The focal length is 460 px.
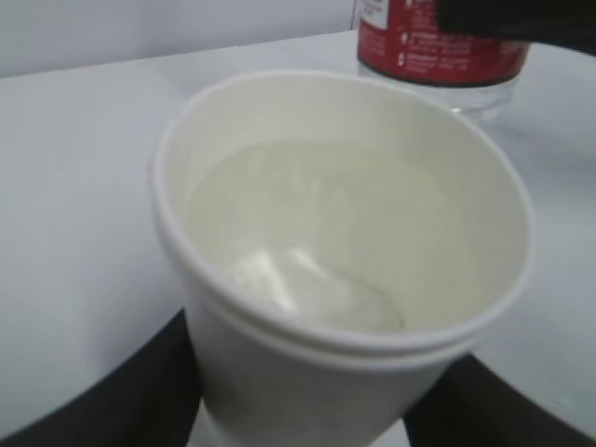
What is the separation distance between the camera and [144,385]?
8.1 centimetres

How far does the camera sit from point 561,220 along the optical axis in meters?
0.269

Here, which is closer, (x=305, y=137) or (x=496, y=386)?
(x=496, y=386)

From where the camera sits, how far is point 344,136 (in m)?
0.111

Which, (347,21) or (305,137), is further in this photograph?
(347,21)

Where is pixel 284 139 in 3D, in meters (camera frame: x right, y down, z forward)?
(-0.003, -0.016, 0.109)

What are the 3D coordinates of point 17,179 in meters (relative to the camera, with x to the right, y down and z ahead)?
(-0.146, -0.015, 0.240)

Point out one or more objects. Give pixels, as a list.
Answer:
- cup (345, 280)

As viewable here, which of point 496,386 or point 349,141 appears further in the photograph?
point 349,141

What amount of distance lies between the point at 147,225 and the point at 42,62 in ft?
0.654

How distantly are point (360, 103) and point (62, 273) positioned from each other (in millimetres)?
152

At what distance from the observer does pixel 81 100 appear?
0.317 m

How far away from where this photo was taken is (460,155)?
0.330ft

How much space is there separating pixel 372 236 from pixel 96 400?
0.078m

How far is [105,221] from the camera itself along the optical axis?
222 mm

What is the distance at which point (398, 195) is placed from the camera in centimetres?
11.6

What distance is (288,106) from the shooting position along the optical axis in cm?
10.3

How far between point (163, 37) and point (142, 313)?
0.910 feet
